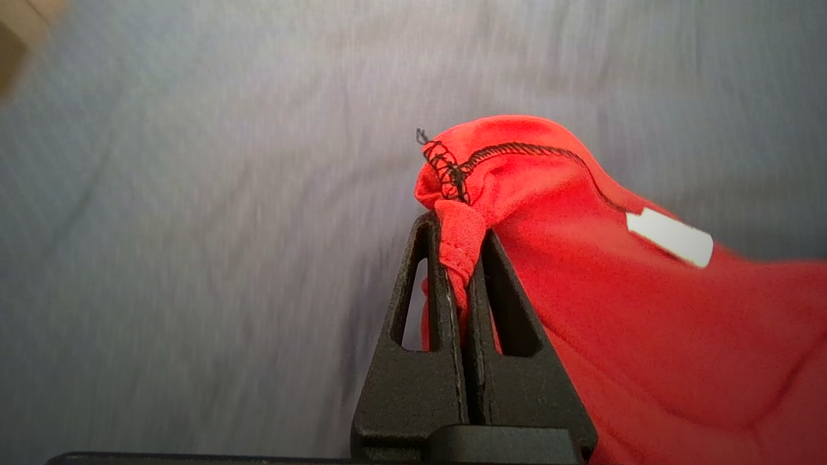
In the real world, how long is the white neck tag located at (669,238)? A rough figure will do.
Estimated 3 cm.
